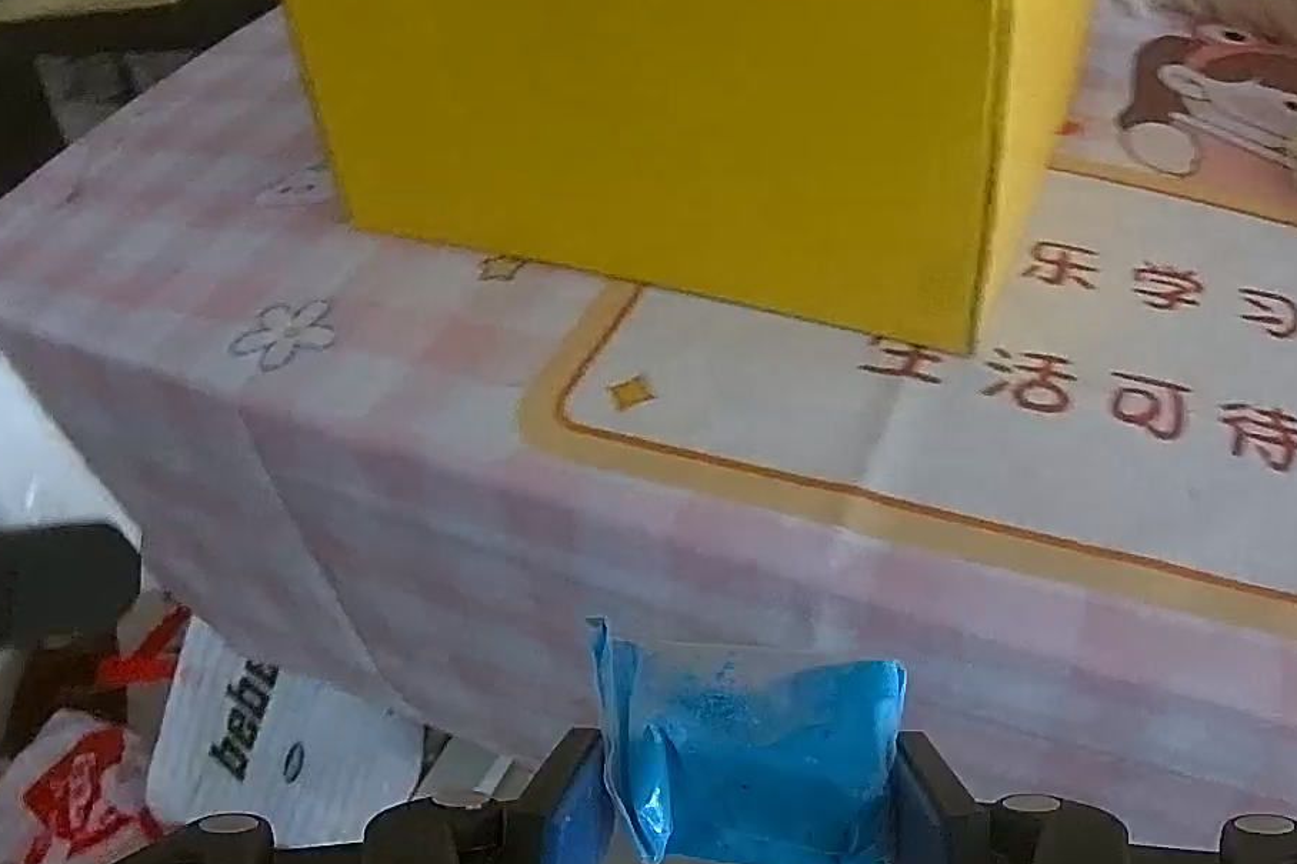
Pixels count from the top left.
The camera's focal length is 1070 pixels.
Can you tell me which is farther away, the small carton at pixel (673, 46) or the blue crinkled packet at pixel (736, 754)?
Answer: small carton
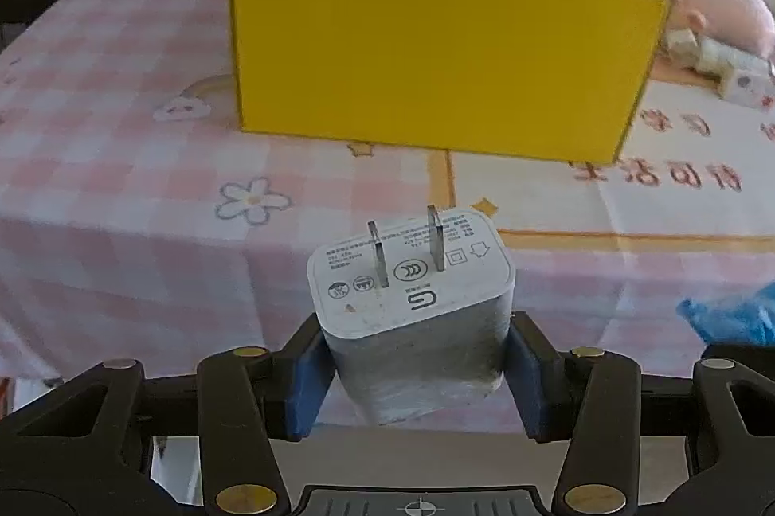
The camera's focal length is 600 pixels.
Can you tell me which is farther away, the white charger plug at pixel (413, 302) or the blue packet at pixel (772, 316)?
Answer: blue packet
